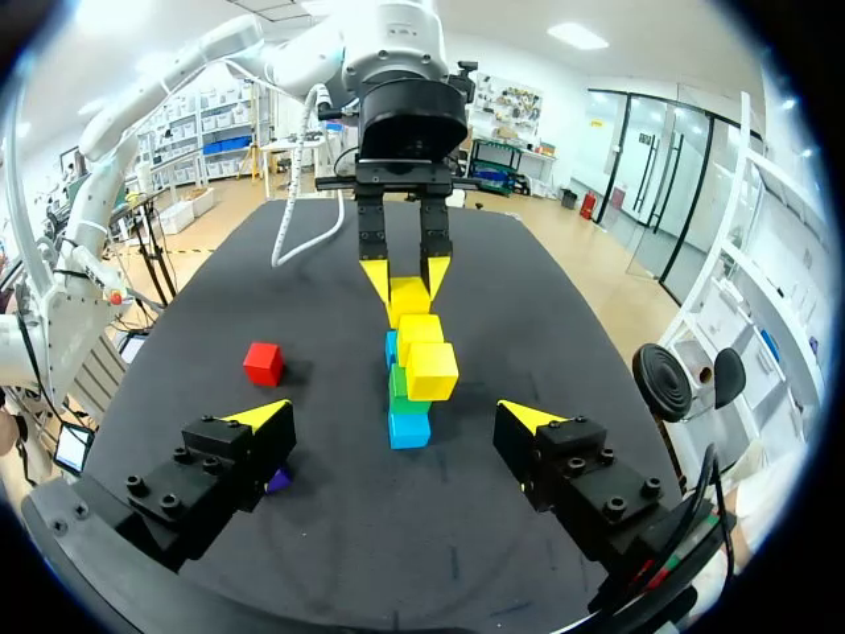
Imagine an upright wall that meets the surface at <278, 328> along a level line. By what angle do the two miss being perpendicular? About 0 degrees.
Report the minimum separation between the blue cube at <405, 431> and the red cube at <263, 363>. About 11.7 cm.
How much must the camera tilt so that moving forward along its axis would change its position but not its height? About 41 degrees.
